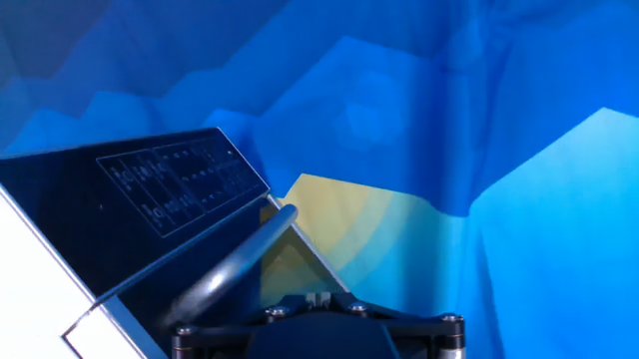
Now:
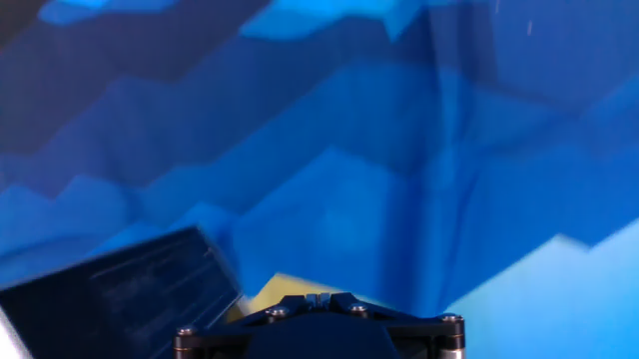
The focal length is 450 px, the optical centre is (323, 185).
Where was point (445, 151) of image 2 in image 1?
[468, 23]
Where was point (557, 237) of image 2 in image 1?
[597, 112]
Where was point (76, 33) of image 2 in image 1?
out of view
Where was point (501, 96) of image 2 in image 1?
out of view
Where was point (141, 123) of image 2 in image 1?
[152, 30]
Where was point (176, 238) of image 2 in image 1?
[193, 136]
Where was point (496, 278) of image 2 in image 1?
[529, 162]
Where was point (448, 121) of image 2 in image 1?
out of view
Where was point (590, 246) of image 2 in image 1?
[635, 120]
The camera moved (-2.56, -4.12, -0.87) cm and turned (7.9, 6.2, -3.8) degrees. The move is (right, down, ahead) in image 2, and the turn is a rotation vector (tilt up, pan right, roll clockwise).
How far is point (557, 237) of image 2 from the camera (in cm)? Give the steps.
In image 1: (597, 112)
Lens distortion: small
Without the rotation = (597, 112) rotated by (-7.9, -6.2, 3.8) degrees = (534, 193)
Shift in y = 193 - 237 = -44 px
Pixels from centre = 193 - 185 = 8 px
Depth = (focal length · move down - pixels from centre · move ahead) / shift = (450 · (-4.12) - 8 · (-0.87)) / (-44) = (-1854 - (-6.96)) / (-44) = -1847.04 / (-44) = 42.0 cm
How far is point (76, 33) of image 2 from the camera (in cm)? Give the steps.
In image 1: out of view, so can't triangulate
Depth ≈ 44.6 cm
